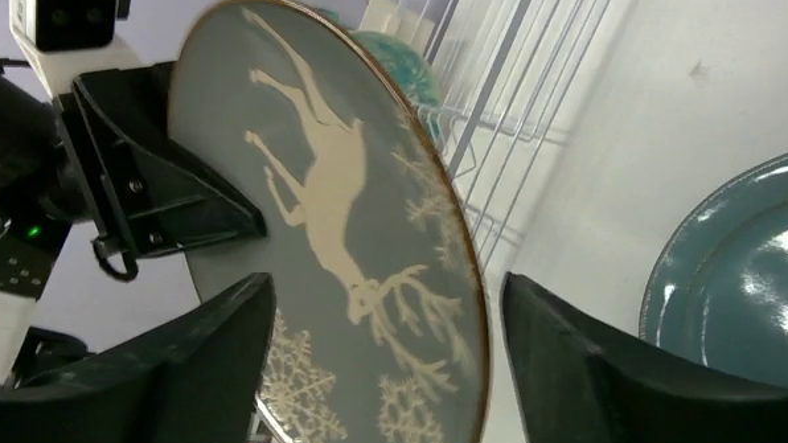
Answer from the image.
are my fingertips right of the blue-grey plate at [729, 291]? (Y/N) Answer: N
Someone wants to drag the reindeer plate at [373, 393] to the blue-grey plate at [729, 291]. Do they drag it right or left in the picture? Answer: right
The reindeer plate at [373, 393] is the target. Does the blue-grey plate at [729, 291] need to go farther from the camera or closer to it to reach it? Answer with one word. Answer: closer
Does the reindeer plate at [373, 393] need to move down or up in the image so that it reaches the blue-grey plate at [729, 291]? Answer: up
